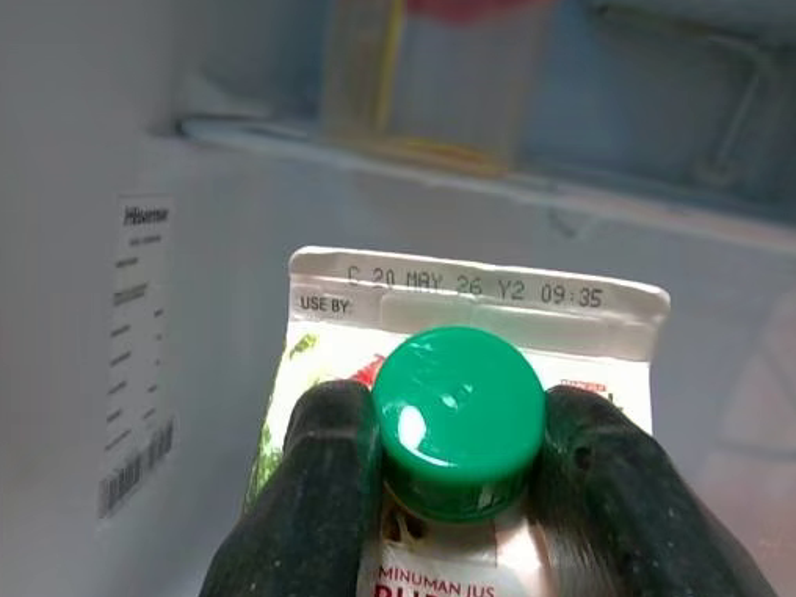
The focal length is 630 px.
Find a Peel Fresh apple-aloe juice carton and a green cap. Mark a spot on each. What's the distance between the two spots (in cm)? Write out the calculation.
Peel Fresh apple-aloe juice carton: pixel (458, 345), depth ≈ 10.1 cm
Green cap: pixel (458, 395), depth ≈ 9.4 cm
Difference in the image plane ≈ 0.8 cm
Depth difference = 10.1 - 9.4 = 0.7 cm
Total distance = sqrt(difference in the image plane^2 + depth difference^2) = sqrt(0.8^2 + 0.7^2) = 1.1 cm
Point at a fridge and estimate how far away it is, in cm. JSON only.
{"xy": [712, 155], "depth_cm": 40.8}
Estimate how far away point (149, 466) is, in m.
0.256
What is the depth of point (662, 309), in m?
0.115
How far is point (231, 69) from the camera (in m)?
0.249
